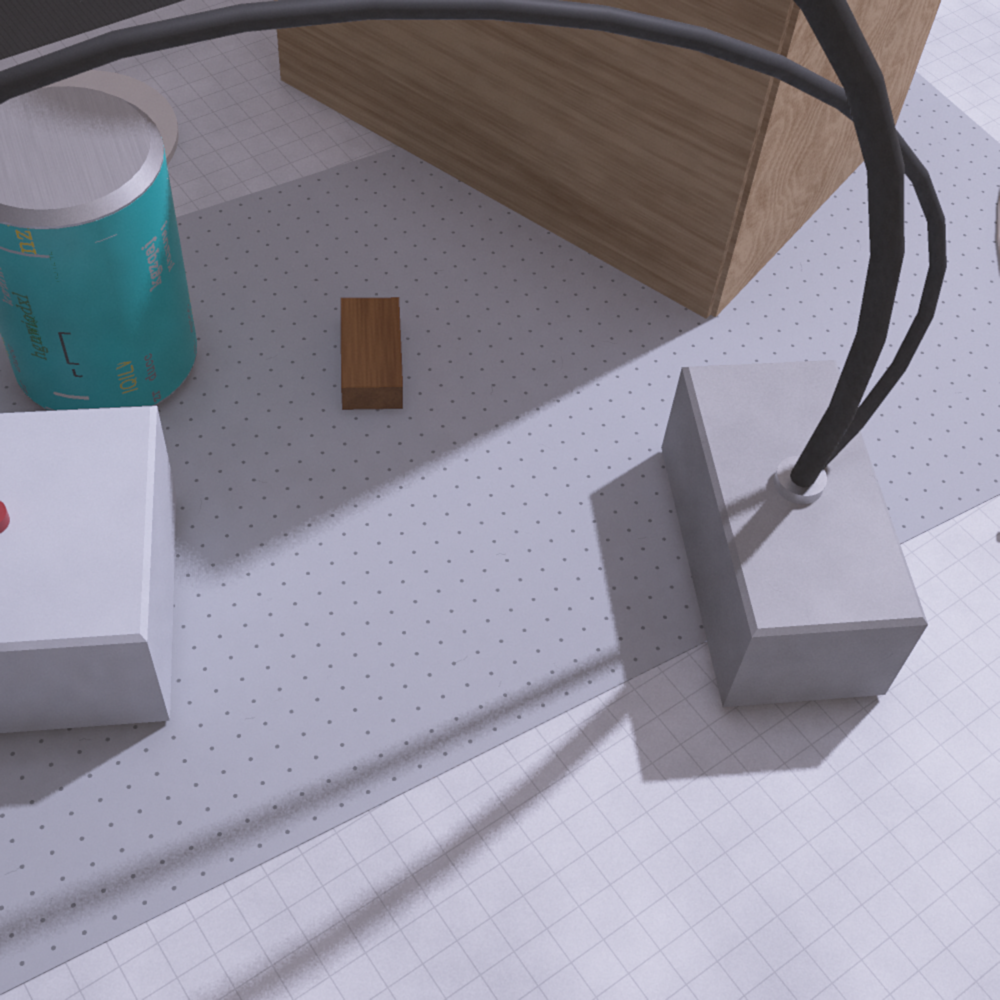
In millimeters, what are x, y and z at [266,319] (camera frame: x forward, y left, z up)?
(579, 100, 77)

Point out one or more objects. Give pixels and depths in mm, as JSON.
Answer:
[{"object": "block", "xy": [371, 353], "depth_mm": 552}]

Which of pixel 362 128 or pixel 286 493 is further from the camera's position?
pixel 362 128

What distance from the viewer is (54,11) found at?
6.737 ft

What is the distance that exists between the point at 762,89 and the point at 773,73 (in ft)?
0.531

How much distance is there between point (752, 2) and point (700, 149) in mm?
69

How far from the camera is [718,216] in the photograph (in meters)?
0.553

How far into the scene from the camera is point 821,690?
47.8 centimetres

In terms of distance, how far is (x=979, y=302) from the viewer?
61.3 centimetres

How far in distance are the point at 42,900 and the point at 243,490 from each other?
169mm

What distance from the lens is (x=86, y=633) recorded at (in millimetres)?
418

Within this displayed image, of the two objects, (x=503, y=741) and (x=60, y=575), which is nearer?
(x=60, y=575)

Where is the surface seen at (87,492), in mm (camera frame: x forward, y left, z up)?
(450, 137, 2)

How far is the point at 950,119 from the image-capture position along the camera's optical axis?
69.1cm

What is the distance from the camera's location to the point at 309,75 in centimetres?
65.9

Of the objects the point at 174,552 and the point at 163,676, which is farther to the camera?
the point at 174,552

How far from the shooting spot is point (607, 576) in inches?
20.15

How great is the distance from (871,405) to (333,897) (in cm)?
24.4
